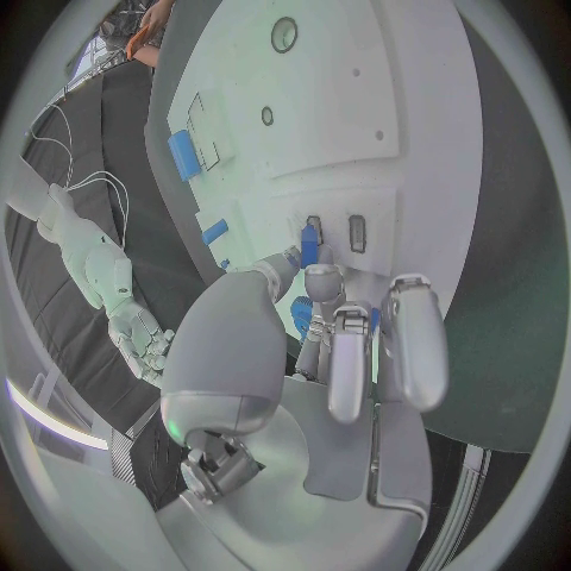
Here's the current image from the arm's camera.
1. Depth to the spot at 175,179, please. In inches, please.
About 12.1 in from the camera.
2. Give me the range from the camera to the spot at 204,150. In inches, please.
Somewhere near 5.9 in.
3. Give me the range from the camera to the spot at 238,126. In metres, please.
Depth: 0.123 m.
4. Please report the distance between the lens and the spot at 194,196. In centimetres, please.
Around 27.5 cm.
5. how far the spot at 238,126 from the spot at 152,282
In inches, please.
They're about 42.8 in apart.
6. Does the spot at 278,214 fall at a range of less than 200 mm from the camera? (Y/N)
Y.
